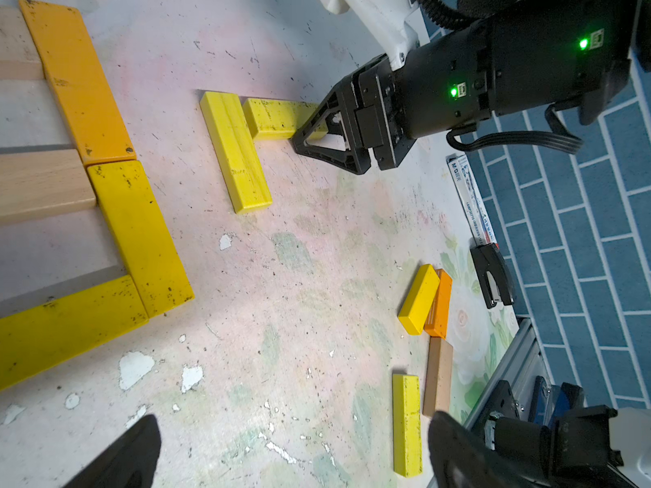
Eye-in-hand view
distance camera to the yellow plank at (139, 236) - 16.7 cm.
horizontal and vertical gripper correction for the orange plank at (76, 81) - Left 12.9 cm and up 10.4 cm.
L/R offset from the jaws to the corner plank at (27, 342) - Left 12.8 cm.
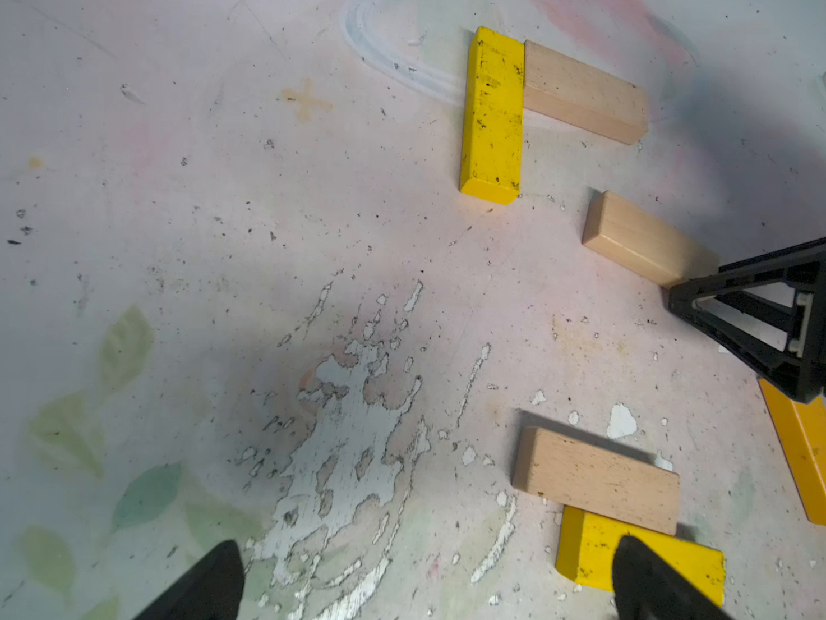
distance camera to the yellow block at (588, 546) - 17.6 cm.
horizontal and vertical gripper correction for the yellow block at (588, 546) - Right 7.5 cm and down 7.5 cm.
